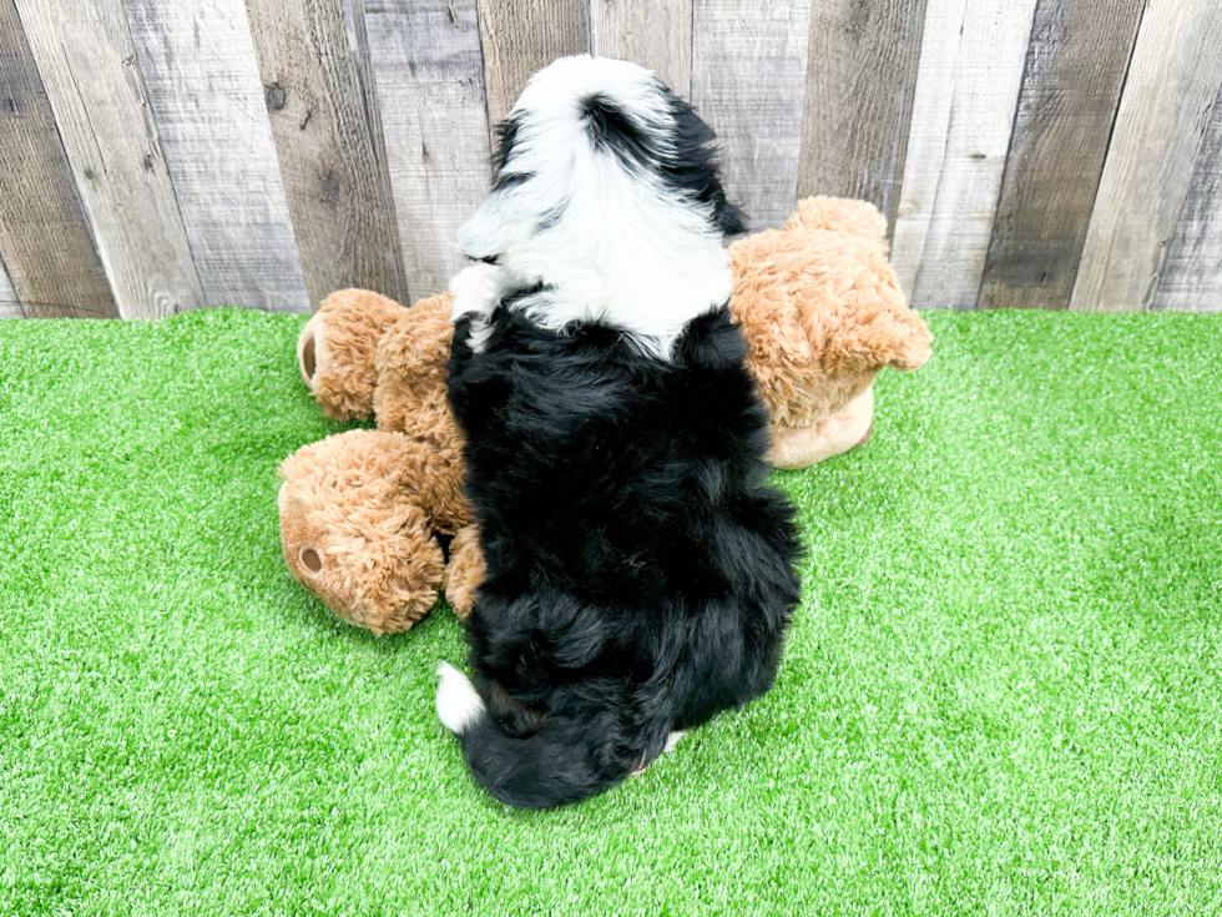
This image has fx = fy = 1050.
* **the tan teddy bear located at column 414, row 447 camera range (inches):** 24
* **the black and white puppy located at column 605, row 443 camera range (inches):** 19
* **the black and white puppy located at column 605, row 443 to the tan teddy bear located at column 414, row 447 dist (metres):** 0.17
